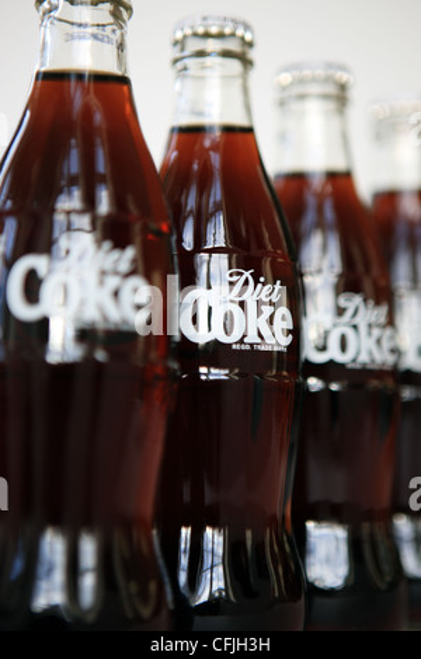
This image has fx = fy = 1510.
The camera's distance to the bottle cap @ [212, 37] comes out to 59.3 cm.
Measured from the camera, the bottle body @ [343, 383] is 63.4 cm away.
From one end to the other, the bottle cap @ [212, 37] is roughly 3.2 cm.
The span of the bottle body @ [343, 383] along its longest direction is 23.6 cm.
